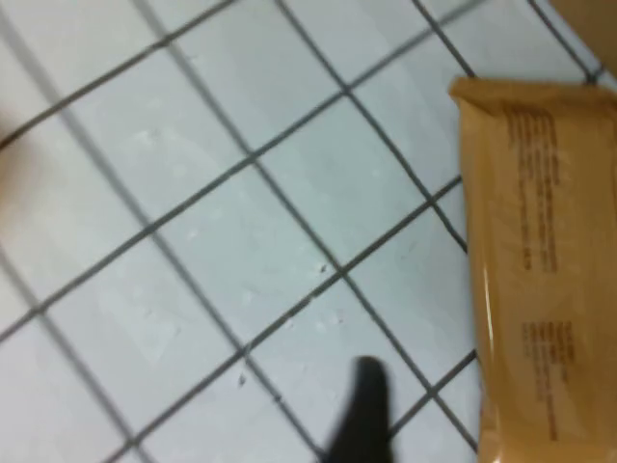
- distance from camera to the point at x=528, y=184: 19.6 cm.
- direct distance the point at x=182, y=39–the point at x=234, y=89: 2.5 cm.
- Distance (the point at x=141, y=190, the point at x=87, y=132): 2.6 cm.
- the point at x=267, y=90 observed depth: 20.6 cm.
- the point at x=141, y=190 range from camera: 19.4 cm.
